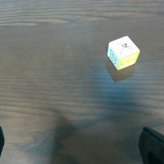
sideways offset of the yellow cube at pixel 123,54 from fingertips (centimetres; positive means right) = 7.0
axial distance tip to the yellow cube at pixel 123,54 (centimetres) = 11.9
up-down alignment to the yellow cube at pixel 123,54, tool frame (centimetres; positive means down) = -2.0
